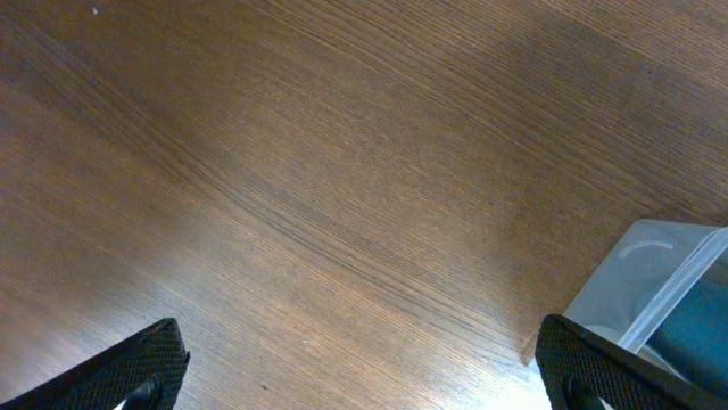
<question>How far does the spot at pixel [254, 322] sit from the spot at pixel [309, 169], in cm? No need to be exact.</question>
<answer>roughly 16 cm</answer>
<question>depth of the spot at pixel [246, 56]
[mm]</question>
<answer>roughly 325 mm</answer>
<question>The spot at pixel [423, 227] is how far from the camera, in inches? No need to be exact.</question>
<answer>roughly 13 in</answer>
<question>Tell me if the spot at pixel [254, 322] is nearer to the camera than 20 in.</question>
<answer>yes</answer>
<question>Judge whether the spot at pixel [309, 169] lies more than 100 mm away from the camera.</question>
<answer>yes</answer>
